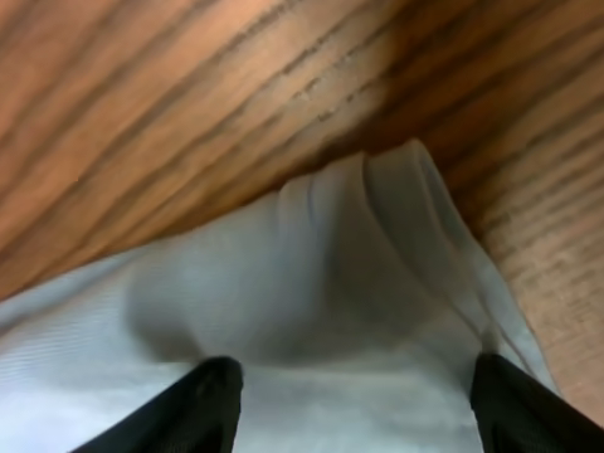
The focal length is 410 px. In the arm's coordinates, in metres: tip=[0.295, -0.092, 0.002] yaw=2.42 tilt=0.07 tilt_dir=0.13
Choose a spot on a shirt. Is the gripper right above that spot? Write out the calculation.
Shirt: pixel (335, 277)
Going straight down, the gripper lands at: (355, 366)
Error right in the picture ~ -0.004 m
Error up in the picture ~ 0.024 m
Picture right, in the arm's axes = (cos(yaw), sin(yaw)) = (cos(2.42), sin(2.42)) = (-0.751, 0.661)
Picture up, in the arm's axes = (-sin(yaw), cos(yaw)) = (-0.661, -0.751)
Move = error right * picture right + error up * picture up = -0.004 * (-0.751, 0.661) + 0.024 * (-0.661, -0.751) = (-0.013, -0.021) m
Target = tip + move = (0.295, -0.092) + (-0.013, -0.021) = (0.282, -0.113) m
Length of the move = sqrt((-0.013)**2 + (-0.021)**2) = 0.025 m
Lined up (within 0.02 m)? 0.025 >= 0.02, so no
